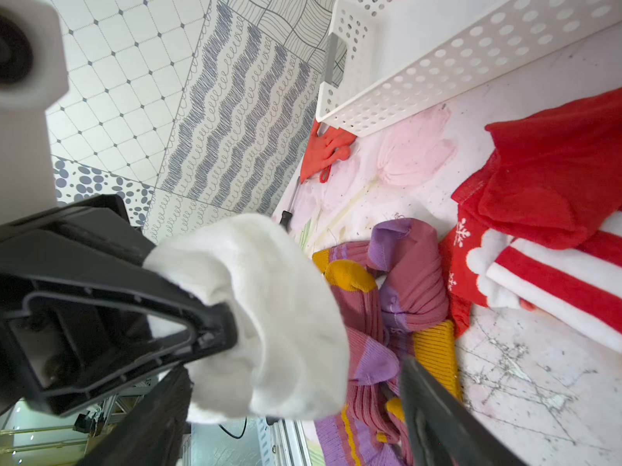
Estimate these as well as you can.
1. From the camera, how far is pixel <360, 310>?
28.7 centimetres
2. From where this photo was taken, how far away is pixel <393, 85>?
29.0 centimetres
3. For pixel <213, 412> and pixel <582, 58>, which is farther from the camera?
Pixel <582, 58>
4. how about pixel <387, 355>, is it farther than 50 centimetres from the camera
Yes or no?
No
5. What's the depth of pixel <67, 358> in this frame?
9.5 centimetres
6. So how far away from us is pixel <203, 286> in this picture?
8.7 centimetres
